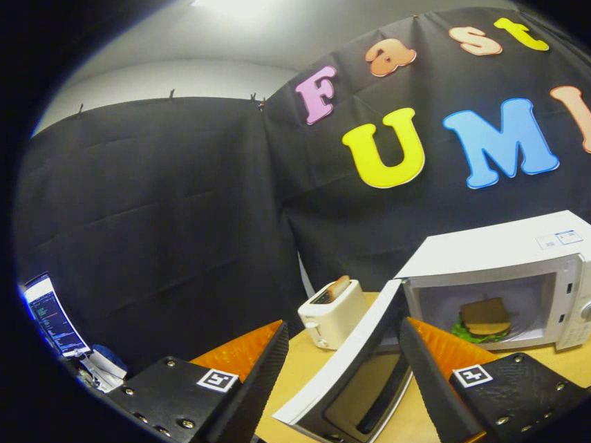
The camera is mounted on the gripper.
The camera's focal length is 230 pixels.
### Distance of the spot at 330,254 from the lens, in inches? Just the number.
40.9

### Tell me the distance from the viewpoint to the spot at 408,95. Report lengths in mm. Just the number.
644

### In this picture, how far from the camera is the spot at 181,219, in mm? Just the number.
864

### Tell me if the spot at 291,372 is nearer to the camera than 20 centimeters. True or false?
False.

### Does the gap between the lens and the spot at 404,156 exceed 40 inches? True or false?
False.

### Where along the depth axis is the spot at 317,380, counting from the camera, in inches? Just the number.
6.5

